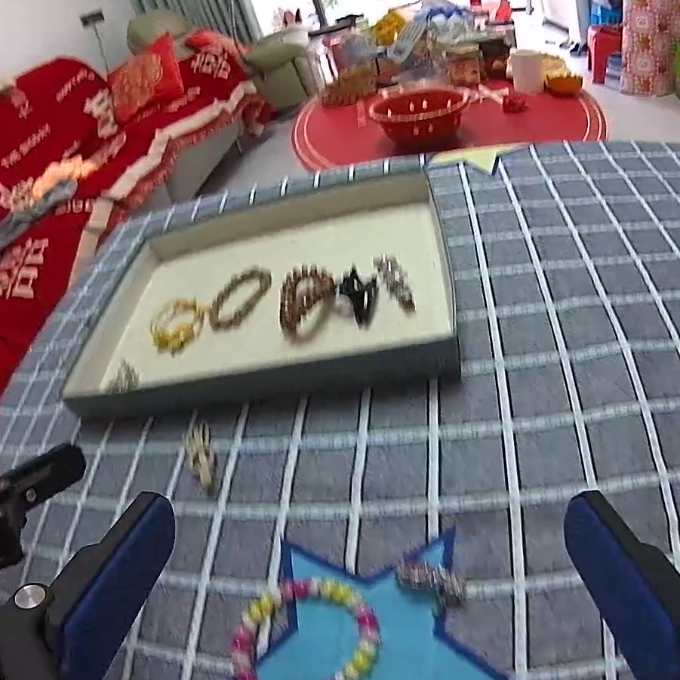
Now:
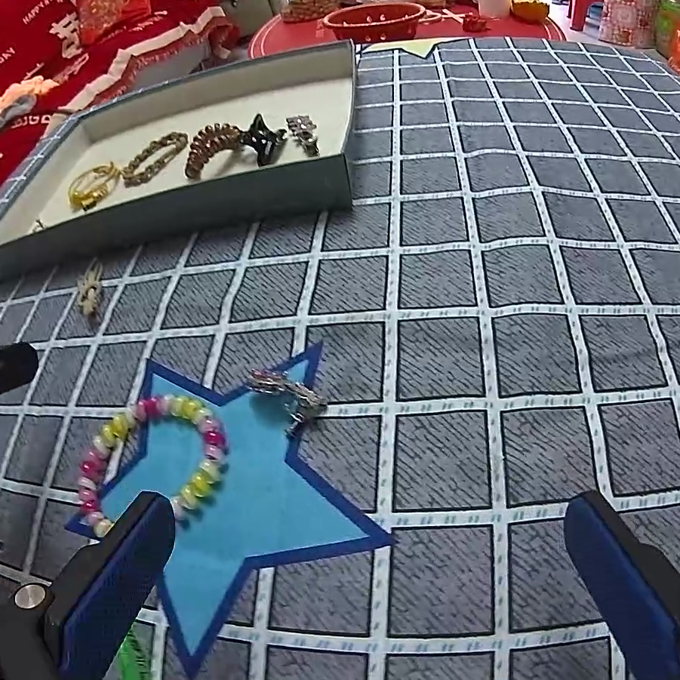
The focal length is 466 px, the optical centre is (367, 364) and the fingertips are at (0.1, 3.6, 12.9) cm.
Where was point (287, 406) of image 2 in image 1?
[432, 590]
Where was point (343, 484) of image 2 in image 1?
[486, 652]
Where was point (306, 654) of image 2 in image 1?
out of view
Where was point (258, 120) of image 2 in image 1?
[352, 270]
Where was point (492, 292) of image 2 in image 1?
[597, 466]
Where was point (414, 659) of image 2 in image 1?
out of view
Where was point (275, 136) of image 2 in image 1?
[369, 285]
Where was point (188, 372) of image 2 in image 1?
[328, 554]
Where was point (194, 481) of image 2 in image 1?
[356, 659]
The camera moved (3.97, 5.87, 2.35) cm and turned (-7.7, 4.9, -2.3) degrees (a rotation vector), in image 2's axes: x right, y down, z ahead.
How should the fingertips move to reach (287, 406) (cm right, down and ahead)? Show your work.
Match in image 1: (432, 590)
Lens distortion: too large to triangulate
Estimated depth ~ 18.3 cm
Right of the camera = (x - centre x) * depth / focal length = (287 - 367) * 18.3 / 466 = -3.1 cm
Down from the camera = (y - centre y) * depth / focal length = (406 - 364) * 18.3 / 466 = 1.6 cm
Offset = (right, down, depth) - fingertips = (-3.1, 1.6, 18.3) - (0.1, 3.6, 12.9) = (-3.2, -2.0, 5.4) cm
Is that point where the fingertips would close? no
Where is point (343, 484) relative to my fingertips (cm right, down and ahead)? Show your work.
Match in image 1: (486, 652)
Lens distortion: too large to triangulate
Estimated depth ~ 16.2 cm
Right of the camera = (x - centre x) * depth / focal length = (343 - 367) * 16.2 / 466 = -0.8 cm
Down from the camera = (y - centre y) * depth / focal length = (484 - 364) * 16.2 / 466 = 4.2 cm
Offset = (right, down, depth) - fingertips = (-0.8, 4.2, 16.2) - (0.1, 3.6, 12.9) = (-0.9, 0.6, 3.3) cm
Is that point where the fingertips would close? no
